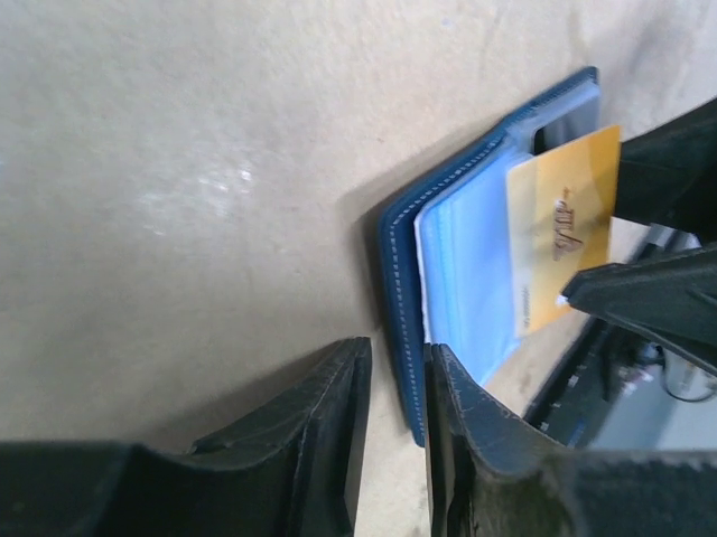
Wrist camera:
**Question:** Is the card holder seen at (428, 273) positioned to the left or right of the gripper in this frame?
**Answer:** Easy: right.

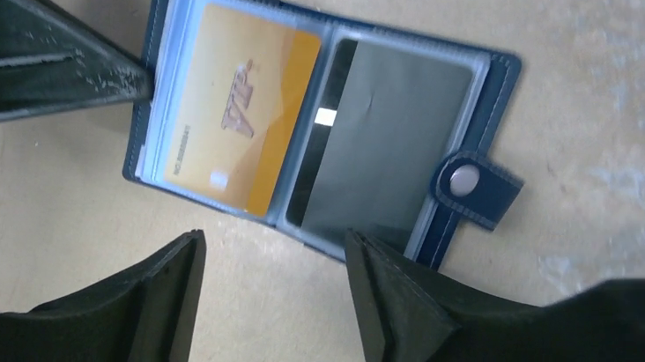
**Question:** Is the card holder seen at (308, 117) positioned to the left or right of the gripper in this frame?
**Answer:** Easy: right.

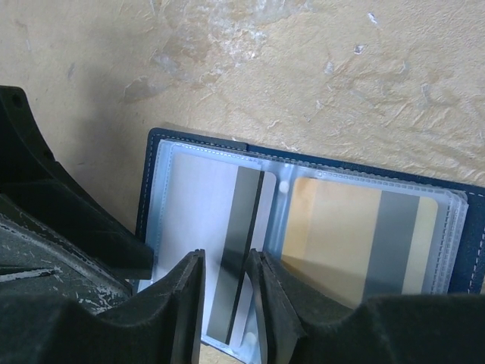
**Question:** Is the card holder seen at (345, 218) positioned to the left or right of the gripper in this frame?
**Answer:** Easy: right.

